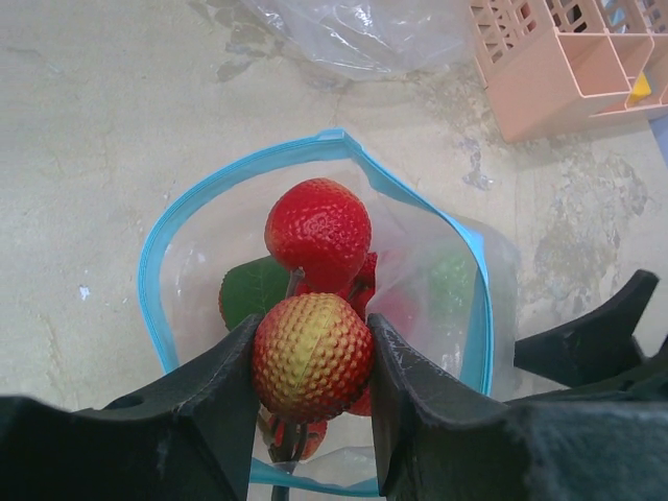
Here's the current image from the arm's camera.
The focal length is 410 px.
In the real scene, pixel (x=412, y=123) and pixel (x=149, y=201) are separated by 24 cm, point to point.
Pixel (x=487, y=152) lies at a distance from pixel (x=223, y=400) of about 40 cm.
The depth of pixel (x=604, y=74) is 40 cm.
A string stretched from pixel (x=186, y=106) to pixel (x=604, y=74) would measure 39 cm.
